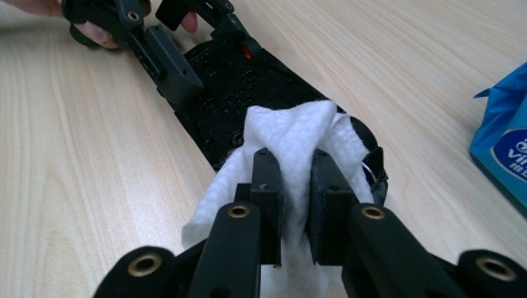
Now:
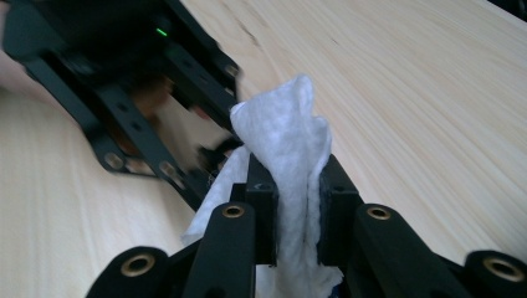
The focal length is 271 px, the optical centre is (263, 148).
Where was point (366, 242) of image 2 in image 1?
on the gripper
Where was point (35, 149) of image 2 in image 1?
[21, 72]
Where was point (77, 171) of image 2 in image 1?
[58, 86]
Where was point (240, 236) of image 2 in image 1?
on the gripper
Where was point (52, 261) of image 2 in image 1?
[34, 149]
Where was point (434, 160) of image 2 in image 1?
[397, 58]
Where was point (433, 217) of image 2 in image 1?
[391, 101]
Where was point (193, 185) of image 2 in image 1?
moved
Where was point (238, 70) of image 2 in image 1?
moved
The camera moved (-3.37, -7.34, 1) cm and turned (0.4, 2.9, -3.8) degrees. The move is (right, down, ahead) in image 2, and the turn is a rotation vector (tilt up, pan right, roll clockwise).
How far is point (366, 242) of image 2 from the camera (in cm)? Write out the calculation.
In image 1: it moves with the camera, so can't triangulate
Estimated depth ≈ 6.1 cm
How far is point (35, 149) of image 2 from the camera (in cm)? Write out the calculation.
In image 1: (21, 72)
Lens distortion: small
With the camera's turn undone = (21, 72) rotated by (-0.4, -2.9, 3.8) degrees = (2, 53)
Disparity in y = 53 − 149 = -96 px
Pixels from centre = 53 − 148 = -95 px
Depth = (focal length × move down − pixels from centre × move ahead) ÷ disparity = (271 × (-7.34) − (-95) × 1) ÷ (-96) = (-1989.14 − (-95)) ÷ (-96) = -1894.14 ÷ (-96) = 19.7 cm
